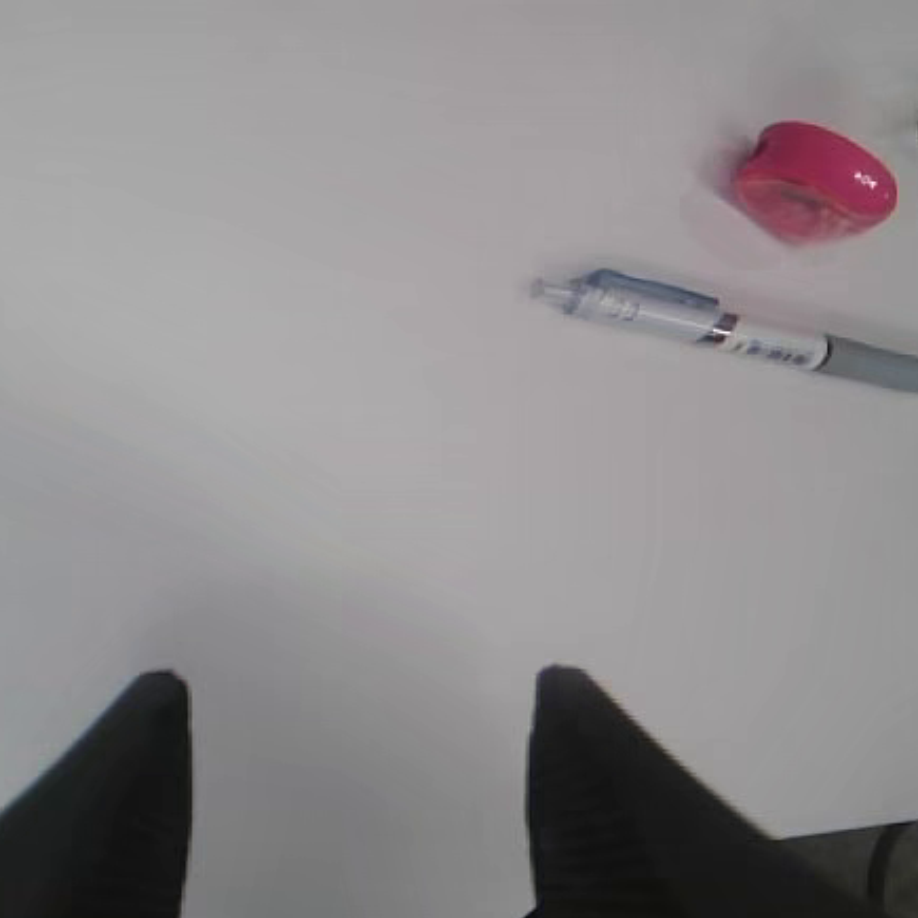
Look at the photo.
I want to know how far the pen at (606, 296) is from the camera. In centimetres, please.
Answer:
30.4
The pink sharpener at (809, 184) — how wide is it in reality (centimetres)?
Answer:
3.9
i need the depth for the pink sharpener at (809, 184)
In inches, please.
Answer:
11.5
